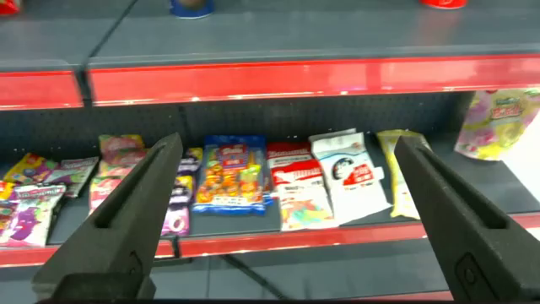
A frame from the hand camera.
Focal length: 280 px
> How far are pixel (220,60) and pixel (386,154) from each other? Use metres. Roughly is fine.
0.59 m
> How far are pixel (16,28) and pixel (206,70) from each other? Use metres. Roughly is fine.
0.30 m
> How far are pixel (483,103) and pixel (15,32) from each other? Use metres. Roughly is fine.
0.94 m
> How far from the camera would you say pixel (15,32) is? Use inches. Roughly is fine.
14 in
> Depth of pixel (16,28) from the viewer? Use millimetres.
375 mm
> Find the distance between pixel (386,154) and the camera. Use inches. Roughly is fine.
30 in
